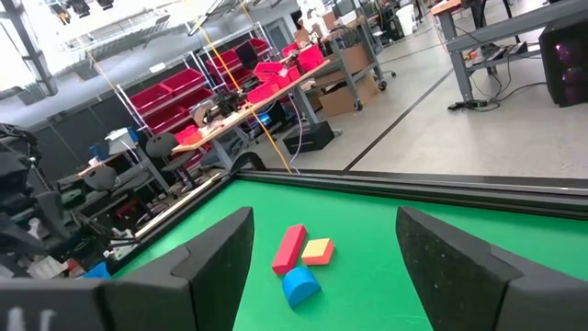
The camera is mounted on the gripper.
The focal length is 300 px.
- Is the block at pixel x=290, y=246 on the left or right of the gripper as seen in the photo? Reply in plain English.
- Left, no doubt.
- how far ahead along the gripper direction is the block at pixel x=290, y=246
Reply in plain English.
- Something like 22.8 centimeters.
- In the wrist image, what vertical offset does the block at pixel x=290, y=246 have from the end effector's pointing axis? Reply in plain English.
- Go 17.5 centimeters down.
